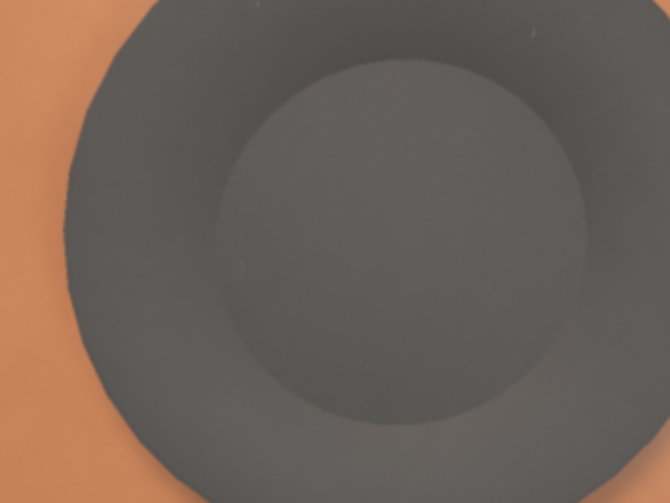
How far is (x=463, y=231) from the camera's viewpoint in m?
0.326

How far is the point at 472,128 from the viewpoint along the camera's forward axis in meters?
0.318

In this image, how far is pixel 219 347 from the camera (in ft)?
1.084

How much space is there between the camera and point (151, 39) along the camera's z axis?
29.8 centimetres

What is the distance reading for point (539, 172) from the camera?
32.2cm

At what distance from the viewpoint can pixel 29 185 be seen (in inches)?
12.71

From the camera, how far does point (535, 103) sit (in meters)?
0.316
